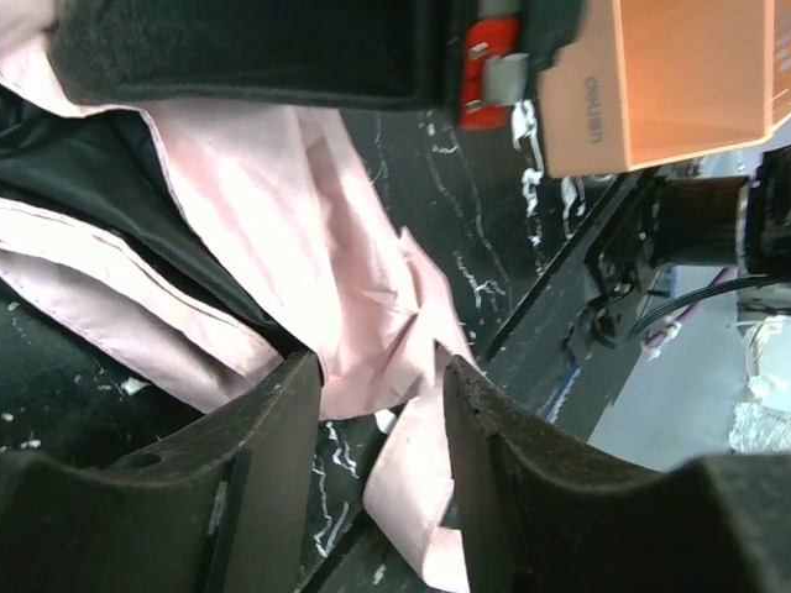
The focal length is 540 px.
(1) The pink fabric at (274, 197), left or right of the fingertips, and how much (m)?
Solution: left by 0.026 metres
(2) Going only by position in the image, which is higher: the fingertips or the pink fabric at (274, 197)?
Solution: the pink fabric at (274, 197)
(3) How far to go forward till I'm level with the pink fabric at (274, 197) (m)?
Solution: 0.026 metres
